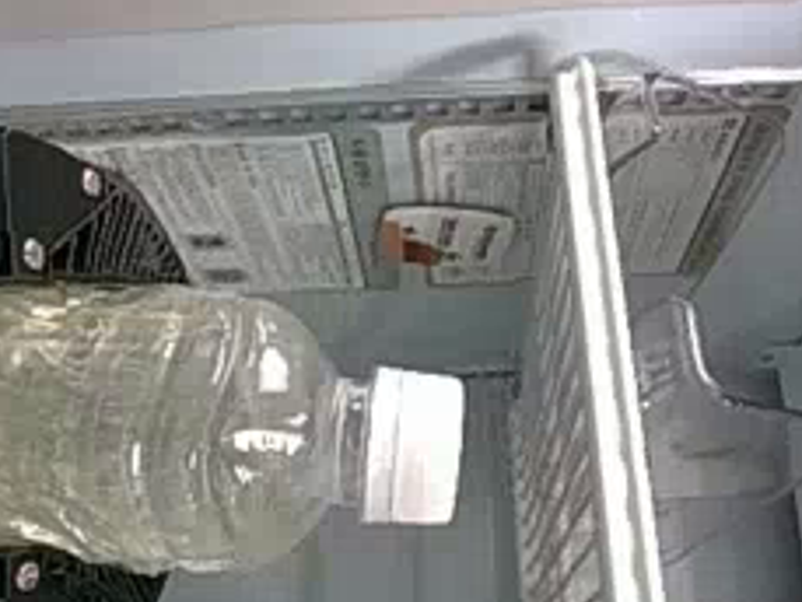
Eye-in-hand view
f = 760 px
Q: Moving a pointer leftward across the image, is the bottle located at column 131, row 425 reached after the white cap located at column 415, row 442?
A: Yes.
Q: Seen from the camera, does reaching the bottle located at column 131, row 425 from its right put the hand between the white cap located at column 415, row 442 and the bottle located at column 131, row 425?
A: Yes.
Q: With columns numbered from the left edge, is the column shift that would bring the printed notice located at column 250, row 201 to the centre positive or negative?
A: Positive.
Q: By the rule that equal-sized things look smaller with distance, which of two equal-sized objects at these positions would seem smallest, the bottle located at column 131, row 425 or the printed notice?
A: The printed notice.
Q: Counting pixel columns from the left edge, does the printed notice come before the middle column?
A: Yes.
